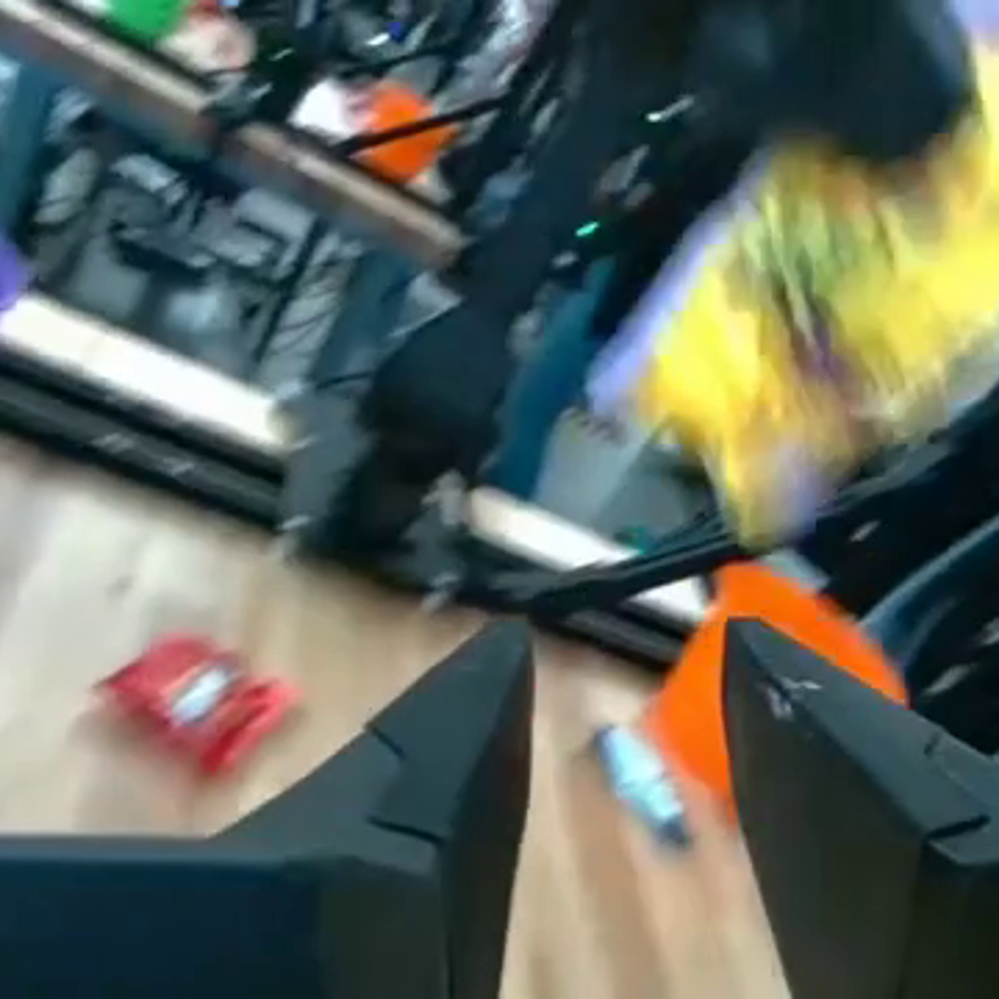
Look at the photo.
Up or down in the image to point at the red packet @ x=190, y=692? Return JSON.

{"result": "down"}

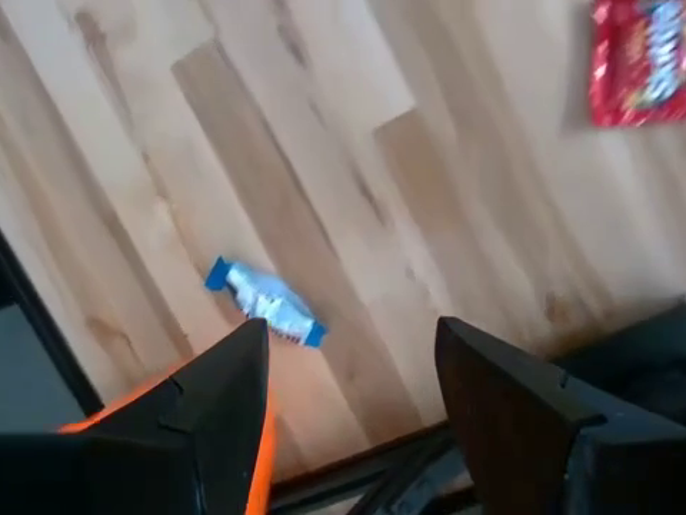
Up or down in the image to point at the red candy packet @ x=663, y=37? Return JSON.

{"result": "up"}

